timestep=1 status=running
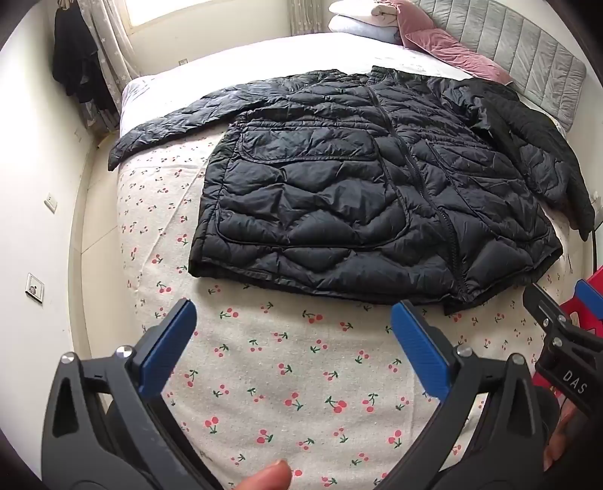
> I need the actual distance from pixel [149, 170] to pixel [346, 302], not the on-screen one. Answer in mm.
My estimate is 385 millimetres.
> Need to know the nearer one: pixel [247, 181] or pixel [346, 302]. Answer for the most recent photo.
Pixel [346, 302] is in front.
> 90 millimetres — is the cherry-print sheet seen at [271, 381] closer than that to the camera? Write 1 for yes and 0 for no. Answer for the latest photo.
0
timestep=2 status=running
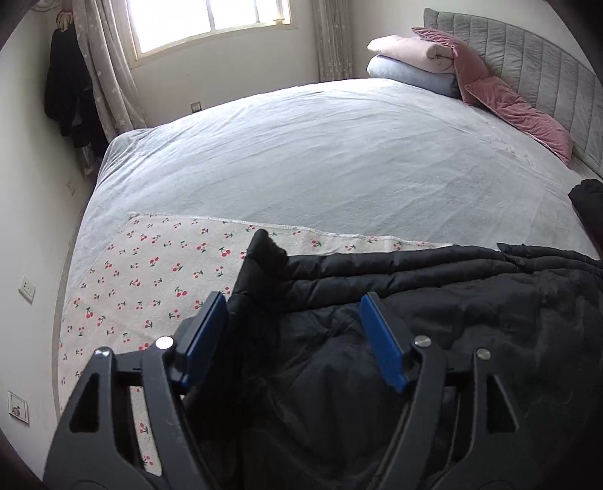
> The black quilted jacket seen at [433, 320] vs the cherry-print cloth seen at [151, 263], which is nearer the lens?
the black quilted jacket
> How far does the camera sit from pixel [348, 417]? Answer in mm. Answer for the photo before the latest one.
152 millimetres.
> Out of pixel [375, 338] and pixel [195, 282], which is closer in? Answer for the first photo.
Pretty sure it's pixel [375, 338].
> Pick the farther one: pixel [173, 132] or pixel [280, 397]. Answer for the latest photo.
Looks like pixel [173, 132].
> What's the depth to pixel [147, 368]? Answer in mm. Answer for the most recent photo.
The camera is 53 millimetres from pixel [147, 368].
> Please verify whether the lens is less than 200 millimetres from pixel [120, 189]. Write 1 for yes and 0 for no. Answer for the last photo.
0
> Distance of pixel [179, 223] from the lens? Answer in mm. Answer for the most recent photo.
328 millimetres from the camera.
